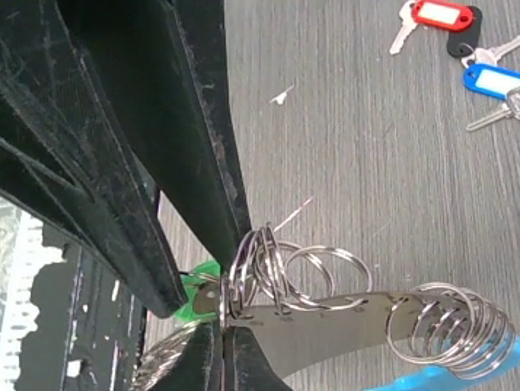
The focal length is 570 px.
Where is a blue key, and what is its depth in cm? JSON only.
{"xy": [494, 80], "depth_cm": 42.1}
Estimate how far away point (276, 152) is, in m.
0.459
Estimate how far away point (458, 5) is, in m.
0.446
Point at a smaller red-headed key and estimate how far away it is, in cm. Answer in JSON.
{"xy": [433, 13], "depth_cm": 45.2}
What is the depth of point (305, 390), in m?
0.395
